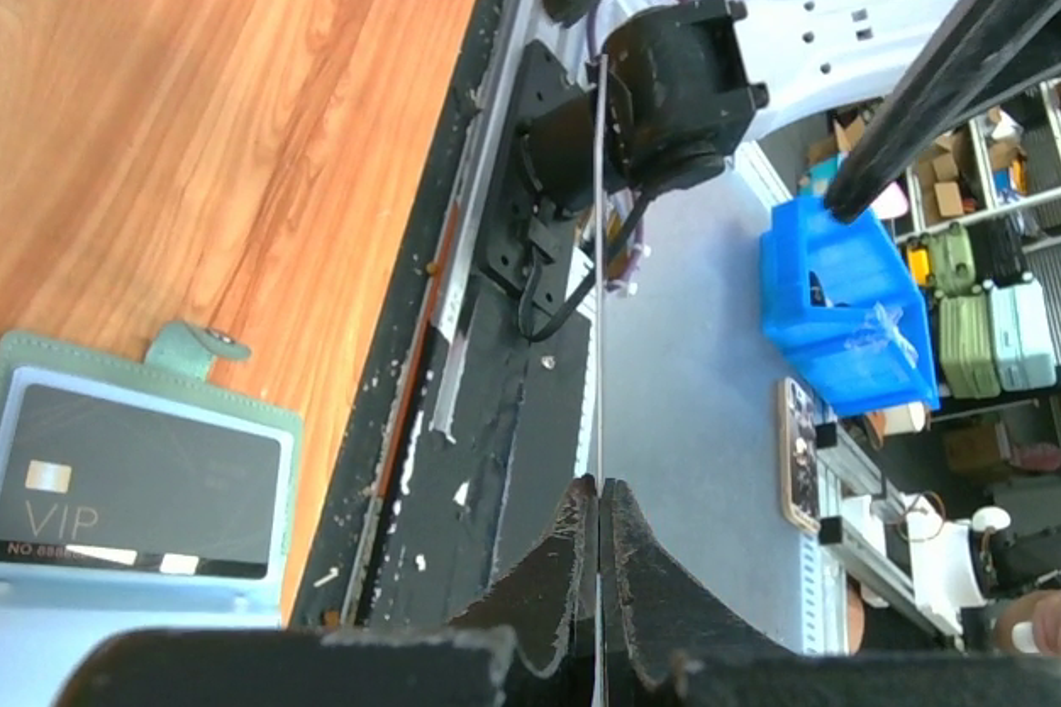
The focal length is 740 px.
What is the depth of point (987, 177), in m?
4.133
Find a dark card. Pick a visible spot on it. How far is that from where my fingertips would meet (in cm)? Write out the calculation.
Where the fingertips would meet: pixel (599, 488), depth ≈ 14.9 cm
Dark card: pixel (141, 487), depth ≈ 24.0 cm
Forward = object depth − fingertip depth = 24.0 − 14.9 = 9.1 cm
Right of the fingertips ≈ -15.2 cm
Down from the fingertips ≈ 1.1 cm
Distance = √(forward² + right² + down²) = √(9.1² + (-15.2)² + 1.1²) = 17.7 cm
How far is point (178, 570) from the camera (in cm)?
24.4
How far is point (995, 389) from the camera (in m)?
3.995
